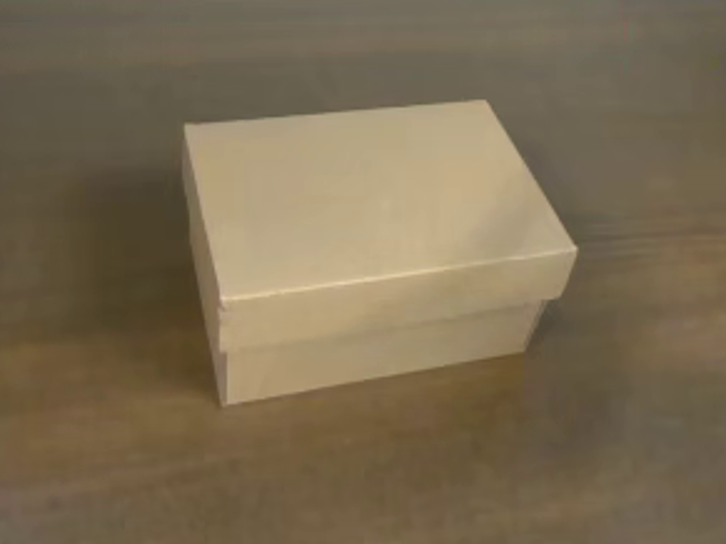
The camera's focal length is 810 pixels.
Operator: I want to know how far point (x=143, y=420) is from the camera. Answer in cm. Roughly is fine. Don't use digits.
Robot: forty-six centimetres
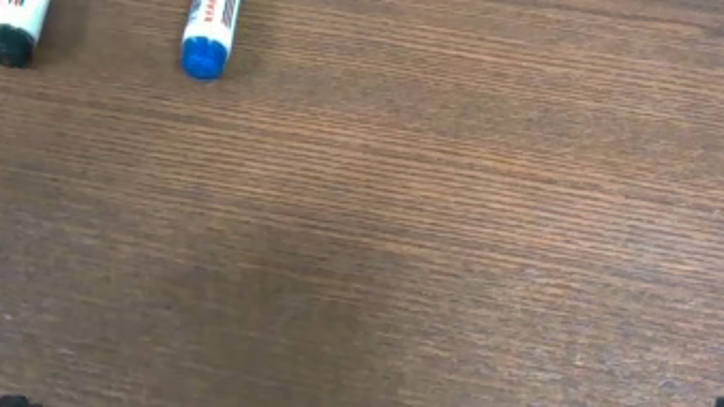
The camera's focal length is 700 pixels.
Operator: I want to know how far point (x=506, y=298) is from the camera. Answer in cm. Roughly is fine. Don't use digits.
Robot: twenty-one centimetres
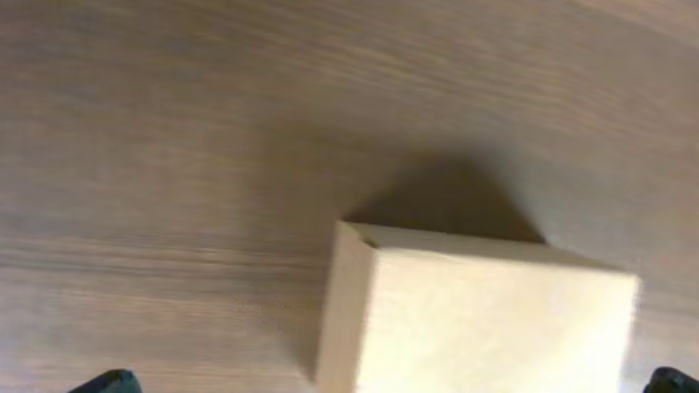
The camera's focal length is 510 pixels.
Operator: I want to know how far point (x=161, y=242) is from the camera. Answer in cm. Roughly is fine. Don't use digits.
Robot: thirty-six centimetres
